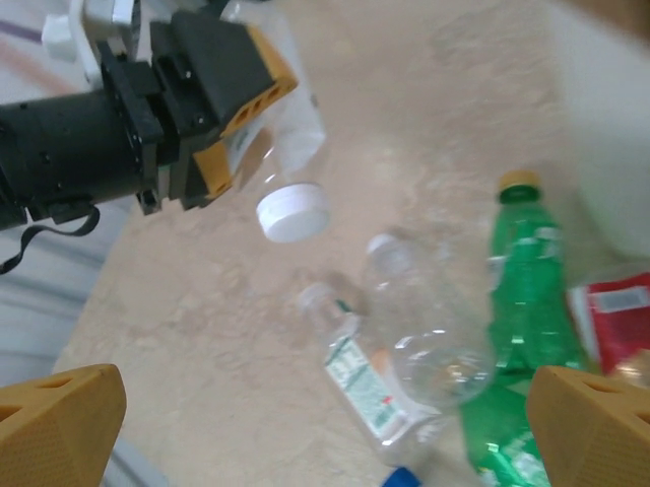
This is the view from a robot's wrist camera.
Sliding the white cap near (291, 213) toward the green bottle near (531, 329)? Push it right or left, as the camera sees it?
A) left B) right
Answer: B
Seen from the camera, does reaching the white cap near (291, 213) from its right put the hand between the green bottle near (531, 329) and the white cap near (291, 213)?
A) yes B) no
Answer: A
